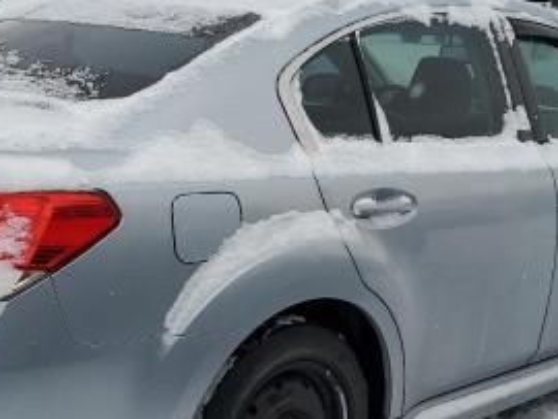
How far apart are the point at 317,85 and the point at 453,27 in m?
0.74

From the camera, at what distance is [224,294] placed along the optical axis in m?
2.68

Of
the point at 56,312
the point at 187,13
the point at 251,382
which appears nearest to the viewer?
the point at 56,312

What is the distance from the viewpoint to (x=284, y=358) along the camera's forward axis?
115 inches

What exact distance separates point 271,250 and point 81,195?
1.82ft

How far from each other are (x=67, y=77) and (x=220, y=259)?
0.79 meters

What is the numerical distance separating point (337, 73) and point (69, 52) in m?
0.81

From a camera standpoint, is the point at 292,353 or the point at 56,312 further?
the point at 292,353

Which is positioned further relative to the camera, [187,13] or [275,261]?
[187,13]

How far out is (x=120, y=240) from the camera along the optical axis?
2507 mm

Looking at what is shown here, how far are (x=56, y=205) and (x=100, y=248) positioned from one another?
139mm

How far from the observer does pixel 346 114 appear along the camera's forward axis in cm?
320

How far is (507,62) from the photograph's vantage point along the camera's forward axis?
149 inches

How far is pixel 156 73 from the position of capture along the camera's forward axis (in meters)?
2.98

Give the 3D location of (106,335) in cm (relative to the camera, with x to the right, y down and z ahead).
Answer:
(-40, 29, 249)

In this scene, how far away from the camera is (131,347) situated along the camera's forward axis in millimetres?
2532

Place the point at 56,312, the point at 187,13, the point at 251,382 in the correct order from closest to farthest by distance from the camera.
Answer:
the point at 56,312
the point at 251,382
the point at 187,13

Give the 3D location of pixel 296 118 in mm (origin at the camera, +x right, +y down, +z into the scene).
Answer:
(49, -253, 3042)

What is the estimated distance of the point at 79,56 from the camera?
323cm

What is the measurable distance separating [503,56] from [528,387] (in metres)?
1.16

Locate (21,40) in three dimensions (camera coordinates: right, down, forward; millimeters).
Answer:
(-828, -544, 3505)

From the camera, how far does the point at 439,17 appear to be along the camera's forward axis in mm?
3593

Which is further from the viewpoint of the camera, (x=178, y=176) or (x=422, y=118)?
(x=422, y=118)
